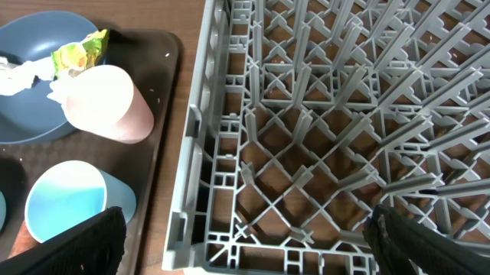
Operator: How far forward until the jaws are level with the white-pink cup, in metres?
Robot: 0.193
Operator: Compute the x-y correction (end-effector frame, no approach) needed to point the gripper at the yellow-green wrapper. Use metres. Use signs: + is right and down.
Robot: (-0.230, -0.030)
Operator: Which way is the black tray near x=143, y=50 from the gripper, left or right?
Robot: left
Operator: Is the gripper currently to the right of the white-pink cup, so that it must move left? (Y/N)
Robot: Y
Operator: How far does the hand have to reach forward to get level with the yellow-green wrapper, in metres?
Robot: 0.282
